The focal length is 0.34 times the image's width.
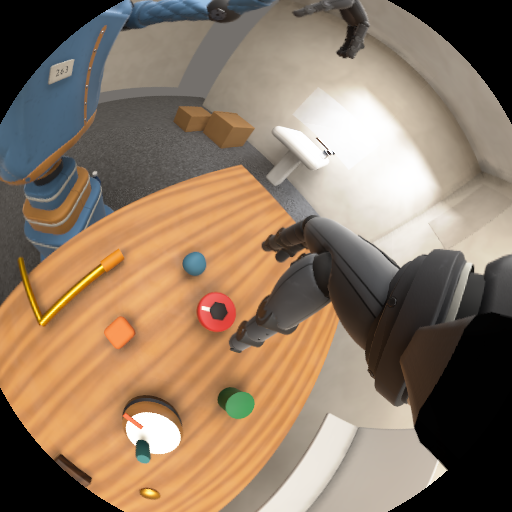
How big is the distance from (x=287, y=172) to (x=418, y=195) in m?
1.735

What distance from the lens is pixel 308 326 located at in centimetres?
40.1

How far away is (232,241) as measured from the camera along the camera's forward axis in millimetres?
384

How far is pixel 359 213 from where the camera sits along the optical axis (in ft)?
6.644

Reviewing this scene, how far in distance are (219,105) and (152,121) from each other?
4.225ft

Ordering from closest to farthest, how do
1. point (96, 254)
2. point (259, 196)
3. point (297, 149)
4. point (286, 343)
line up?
point (96, 254) → point (286, 343) → point (259, 196) → point (297, 149)

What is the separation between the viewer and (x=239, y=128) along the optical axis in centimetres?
165.3

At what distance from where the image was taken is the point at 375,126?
4.206ft

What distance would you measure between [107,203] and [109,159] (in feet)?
1.742

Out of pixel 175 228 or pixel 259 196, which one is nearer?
pixel 175 228

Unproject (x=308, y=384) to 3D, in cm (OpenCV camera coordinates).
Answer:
(12.6, 31.0, 32.5)

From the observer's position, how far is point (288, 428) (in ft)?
0.803

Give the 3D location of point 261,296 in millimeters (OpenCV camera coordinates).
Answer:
(12, 87, 365)

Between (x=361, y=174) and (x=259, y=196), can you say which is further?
(x=361, y=174)

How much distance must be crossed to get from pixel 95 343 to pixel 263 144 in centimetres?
273.5

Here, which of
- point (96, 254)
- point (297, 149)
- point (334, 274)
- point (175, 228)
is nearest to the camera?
point (334, 274)

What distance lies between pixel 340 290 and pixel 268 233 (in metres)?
0.402

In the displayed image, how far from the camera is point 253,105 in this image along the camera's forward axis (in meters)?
1.873

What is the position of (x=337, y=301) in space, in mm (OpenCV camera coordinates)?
(35, 19, 66)

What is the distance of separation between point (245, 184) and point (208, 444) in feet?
2.120

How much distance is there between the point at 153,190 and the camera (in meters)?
1.112

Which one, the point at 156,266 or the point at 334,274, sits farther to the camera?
the point at 156,266

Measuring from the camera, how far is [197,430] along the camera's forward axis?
0.568 ft
